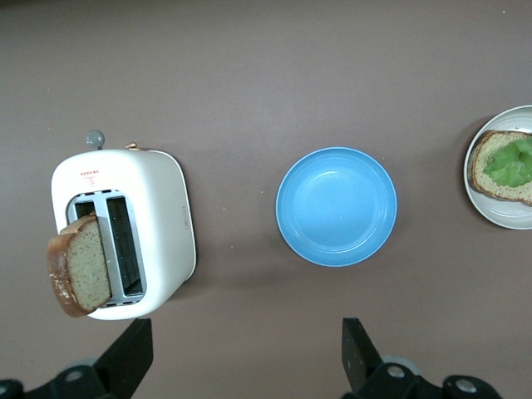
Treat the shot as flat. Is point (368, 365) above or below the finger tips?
Below.
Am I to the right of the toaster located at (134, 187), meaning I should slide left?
Yes.
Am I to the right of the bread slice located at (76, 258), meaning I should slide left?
Yes.
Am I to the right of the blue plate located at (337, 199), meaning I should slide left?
No.
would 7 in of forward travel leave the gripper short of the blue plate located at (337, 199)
Yes.
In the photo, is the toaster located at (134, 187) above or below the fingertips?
Above.
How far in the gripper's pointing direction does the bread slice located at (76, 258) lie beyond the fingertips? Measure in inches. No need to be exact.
8 in.
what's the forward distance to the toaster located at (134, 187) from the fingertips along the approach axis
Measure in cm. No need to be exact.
24 cm.
